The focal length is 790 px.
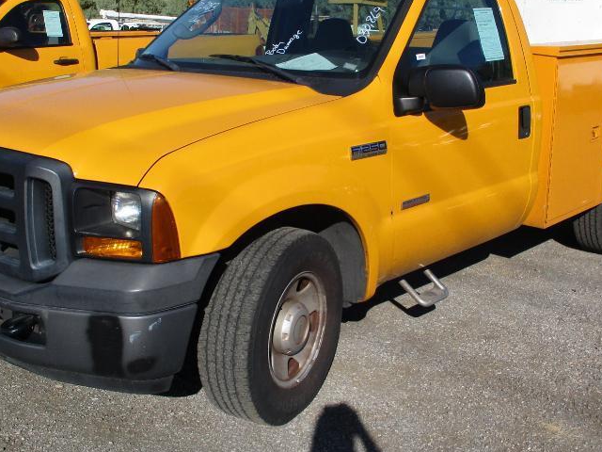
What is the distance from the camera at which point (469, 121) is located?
4.12m

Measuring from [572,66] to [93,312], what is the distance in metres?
3.27

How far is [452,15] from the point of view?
13.9ft

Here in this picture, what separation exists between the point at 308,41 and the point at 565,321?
2259 mm

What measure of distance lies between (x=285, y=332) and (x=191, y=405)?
2.15 ft

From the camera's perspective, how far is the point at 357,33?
396 cm

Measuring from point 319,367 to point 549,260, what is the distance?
2.91 m

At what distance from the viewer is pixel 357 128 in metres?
3.53

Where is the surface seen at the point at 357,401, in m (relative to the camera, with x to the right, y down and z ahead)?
(0.26, 0.81, 3.72)

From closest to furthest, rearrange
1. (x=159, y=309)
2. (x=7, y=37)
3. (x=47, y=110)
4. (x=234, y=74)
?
(x=159, y=309), (x=47, y=110), (x=234, y=74), (x=7, y=37)

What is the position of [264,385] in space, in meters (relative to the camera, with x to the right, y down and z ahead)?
(-0.15, 0.64, 3.22)

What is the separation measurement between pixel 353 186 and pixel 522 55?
5.52 ft

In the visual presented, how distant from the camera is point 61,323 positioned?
2.85 meters

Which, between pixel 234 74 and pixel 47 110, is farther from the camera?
pixel 234 74

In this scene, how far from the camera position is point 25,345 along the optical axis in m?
2.95

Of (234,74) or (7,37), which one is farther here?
(7,37)

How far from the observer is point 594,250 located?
596 cm

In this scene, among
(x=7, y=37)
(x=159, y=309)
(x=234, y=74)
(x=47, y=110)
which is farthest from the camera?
(x=7, y=37)

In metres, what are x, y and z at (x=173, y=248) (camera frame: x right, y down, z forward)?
(-0.46, 0.08, 2.85)

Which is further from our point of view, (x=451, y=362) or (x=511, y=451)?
(x=451, y=362)

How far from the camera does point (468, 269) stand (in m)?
5.63

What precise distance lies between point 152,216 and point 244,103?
0.84m

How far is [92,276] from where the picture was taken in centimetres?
284
